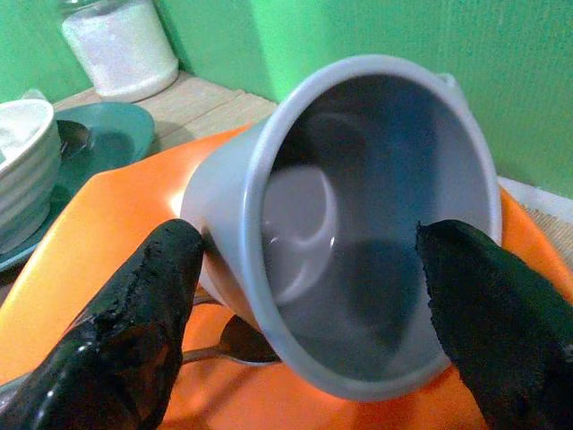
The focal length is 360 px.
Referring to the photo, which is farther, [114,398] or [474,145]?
[474,145]

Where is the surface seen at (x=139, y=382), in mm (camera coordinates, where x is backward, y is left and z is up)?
(-62, 26, -30)

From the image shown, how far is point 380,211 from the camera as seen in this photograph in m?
0.145

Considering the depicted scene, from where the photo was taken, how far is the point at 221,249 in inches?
3.64

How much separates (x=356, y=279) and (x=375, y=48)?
0.466 ft

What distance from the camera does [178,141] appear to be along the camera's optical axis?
347 mm

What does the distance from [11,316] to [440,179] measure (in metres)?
0.171

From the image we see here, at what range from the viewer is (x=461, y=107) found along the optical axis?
99 millimetres

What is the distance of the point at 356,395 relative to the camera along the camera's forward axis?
0.292 feet

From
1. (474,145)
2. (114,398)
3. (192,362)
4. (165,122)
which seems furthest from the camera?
(165,122)

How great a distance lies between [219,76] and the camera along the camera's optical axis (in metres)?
0.390

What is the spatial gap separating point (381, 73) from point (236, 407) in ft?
0.415

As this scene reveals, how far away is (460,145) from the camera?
106 millimetres

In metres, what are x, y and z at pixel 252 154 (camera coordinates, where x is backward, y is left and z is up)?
(-0.080, 0.008, 0.012)

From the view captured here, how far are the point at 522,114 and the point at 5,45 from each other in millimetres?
546

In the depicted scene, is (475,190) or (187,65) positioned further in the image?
(187,65)

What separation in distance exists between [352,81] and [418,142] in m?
0.037

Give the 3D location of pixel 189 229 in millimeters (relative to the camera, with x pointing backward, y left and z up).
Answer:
(-93, 25, -6)

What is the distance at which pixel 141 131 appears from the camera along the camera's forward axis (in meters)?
0.315

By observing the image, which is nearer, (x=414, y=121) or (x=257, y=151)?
(x=257, y=151)

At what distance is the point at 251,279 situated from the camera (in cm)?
8.0

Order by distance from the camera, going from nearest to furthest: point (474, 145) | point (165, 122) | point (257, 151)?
1. point (257, 151)
2. point (474, 145)
3. point (165, 122)

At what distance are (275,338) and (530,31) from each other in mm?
160
